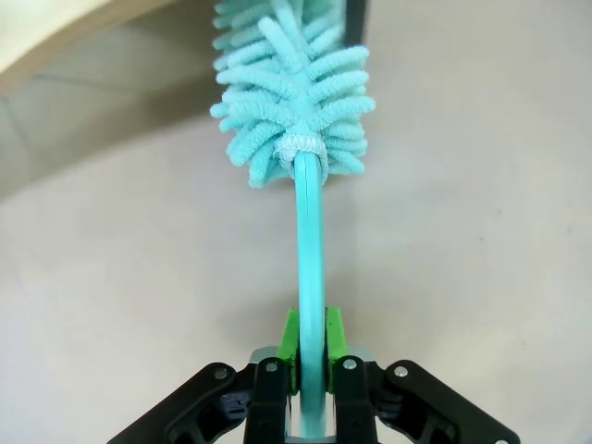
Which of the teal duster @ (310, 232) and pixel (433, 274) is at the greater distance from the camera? pixel (433, 274)
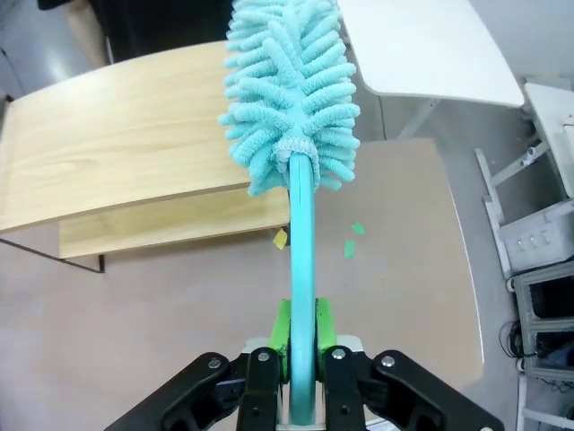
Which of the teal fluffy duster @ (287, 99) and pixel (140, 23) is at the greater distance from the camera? pixel (140, 23)
